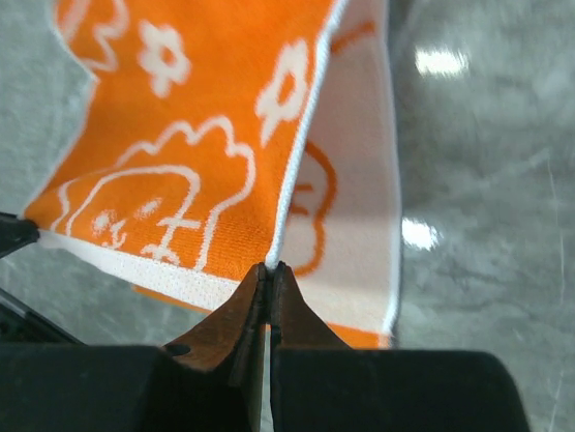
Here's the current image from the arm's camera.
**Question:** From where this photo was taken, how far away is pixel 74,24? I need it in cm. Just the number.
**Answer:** 29.3

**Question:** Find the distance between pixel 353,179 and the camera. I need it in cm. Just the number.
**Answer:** 22.8

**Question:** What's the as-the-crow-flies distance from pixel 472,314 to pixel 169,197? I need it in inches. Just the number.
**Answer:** 6.7

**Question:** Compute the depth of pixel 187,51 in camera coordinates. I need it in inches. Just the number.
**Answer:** 10.2

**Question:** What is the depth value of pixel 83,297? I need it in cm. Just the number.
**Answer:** 43.2

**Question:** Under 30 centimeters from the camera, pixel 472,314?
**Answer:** yes

